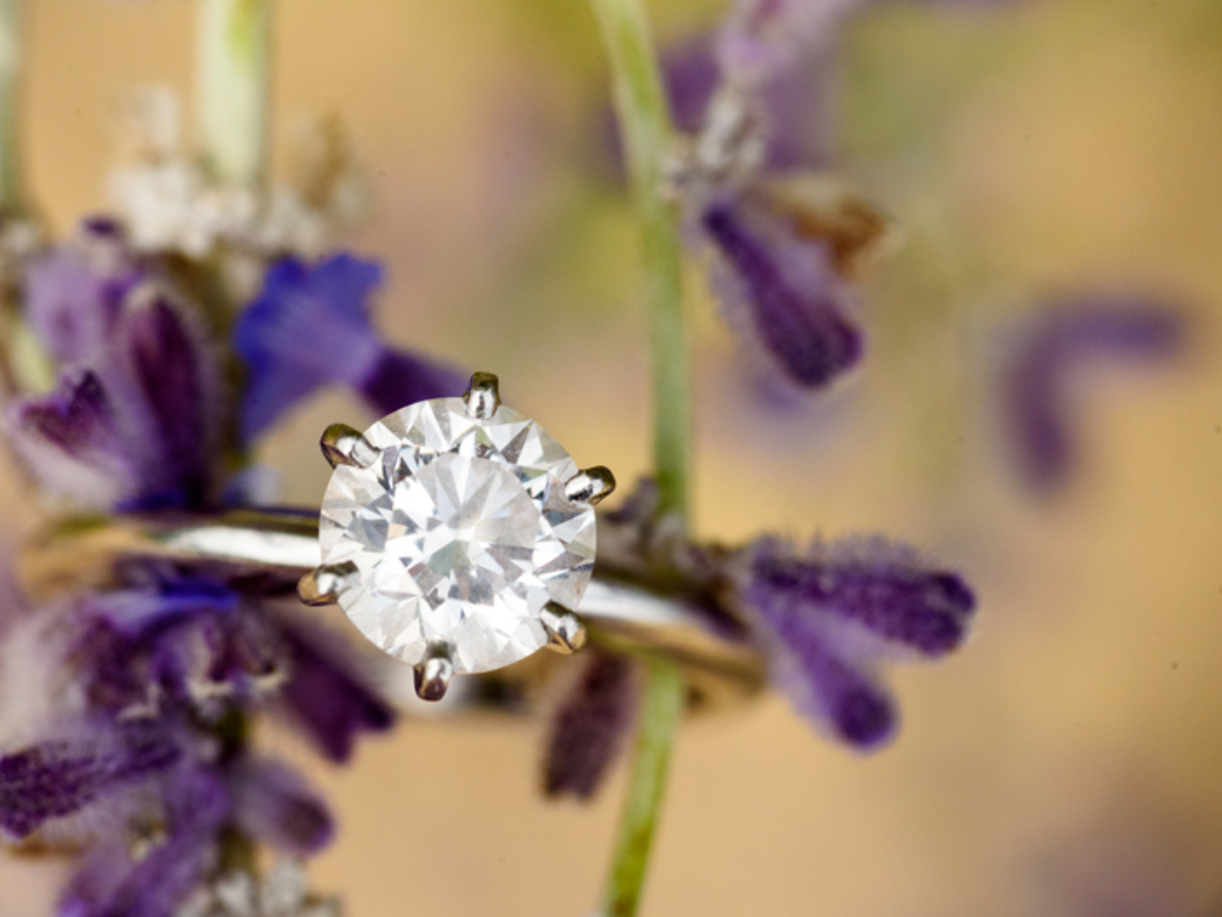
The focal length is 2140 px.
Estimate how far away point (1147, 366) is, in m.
0.085
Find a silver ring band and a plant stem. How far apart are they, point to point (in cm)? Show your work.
Silver ring band: pixel (302, 551), depth ≈ 5.3 cm
Plant stem: pixel (2, 86), depth ≈ 6.7 cm
Gap in the image plane ≈ 1.7 cm
Depth gap = 6.7 - 5.3 = 1.4 cm
Distance = sqrt(gap in the image plane^2 + depth gap^2) = sqrt(1.7^2 + 1.4^2) = 2.2 cm
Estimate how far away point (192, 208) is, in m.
0.060
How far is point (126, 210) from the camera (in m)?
0.061
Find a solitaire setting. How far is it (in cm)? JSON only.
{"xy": [457, 537], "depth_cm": 5.4}
